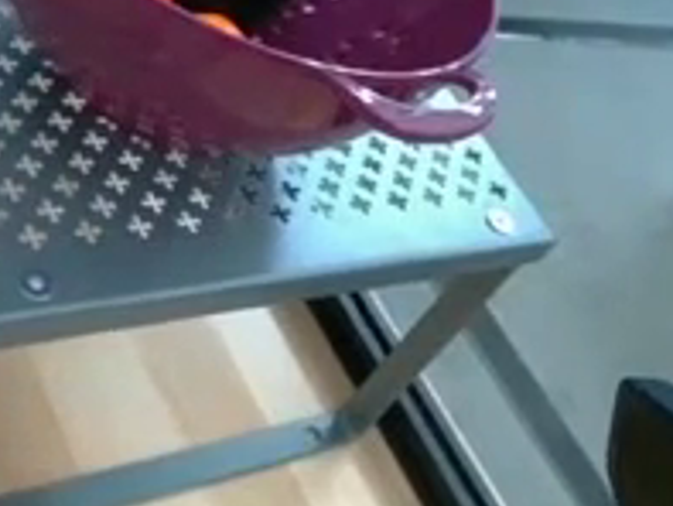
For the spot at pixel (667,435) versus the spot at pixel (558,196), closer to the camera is the spot at pixel (667,435).
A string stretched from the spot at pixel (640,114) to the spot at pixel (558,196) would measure 0.5 m.
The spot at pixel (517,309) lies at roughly 2.0 m from the camera.
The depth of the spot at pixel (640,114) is 2.7 m.
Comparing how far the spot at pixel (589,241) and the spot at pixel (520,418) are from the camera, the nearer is the spot at pixel (520,418).
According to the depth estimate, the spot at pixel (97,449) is 0.4 m from the camera.
